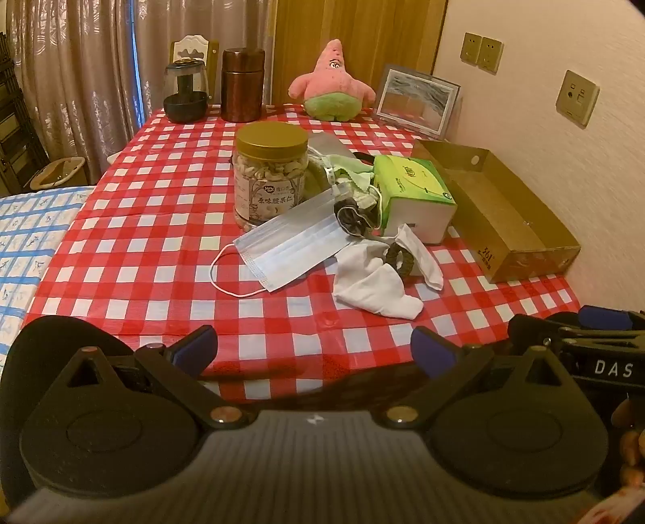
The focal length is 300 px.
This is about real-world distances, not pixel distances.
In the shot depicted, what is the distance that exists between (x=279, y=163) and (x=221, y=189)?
18.5 cm

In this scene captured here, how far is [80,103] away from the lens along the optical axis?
4.266ft

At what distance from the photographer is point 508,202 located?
55.7cm

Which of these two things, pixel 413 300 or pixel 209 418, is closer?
pixel 209 418

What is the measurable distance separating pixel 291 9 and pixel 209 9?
97.3cm

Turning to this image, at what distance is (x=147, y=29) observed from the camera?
1121 millimetres

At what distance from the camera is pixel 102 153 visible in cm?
159.7

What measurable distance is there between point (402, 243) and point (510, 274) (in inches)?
7.54

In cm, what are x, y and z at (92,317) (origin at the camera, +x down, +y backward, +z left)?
(7.4, -28.3, 26.6)

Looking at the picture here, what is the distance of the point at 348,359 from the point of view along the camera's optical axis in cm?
29.4

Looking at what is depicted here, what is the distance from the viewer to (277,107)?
0.81m

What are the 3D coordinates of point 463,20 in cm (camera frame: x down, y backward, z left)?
(-67.6, -58.3, -42.6)

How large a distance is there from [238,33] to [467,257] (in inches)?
63.12

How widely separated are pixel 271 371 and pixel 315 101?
0.67 m

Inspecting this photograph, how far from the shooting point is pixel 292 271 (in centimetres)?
36.8

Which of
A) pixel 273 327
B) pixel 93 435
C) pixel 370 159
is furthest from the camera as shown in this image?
pixel 370 159

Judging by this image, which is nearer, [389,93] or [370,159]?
[370,159]

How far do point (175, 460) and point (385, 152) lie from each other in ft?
2.29

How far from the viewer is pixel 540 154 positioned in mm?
453

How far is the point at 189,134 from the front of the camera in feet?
2.11

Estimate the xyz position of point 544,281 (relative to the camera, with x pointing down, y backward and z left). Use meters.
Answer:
(0.043, -0.398, -0.389)

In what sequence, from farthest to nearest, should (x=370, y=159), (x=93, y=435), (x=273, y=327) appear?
(x=370, y=159) > (x=273, y=327) > (x=93, y=435)

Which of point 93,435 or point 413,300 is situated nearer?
point 93,435
